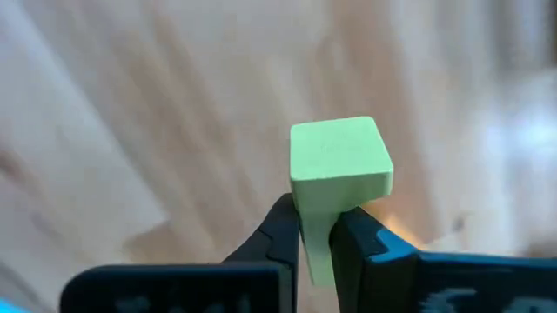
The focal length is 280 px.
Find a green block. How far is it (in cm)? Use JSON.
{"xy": [338, 174], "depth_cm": 7.8}
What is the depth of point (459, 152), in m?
0.198
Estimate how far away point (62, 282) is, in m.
0.163
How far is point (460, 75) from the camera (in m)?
0.181
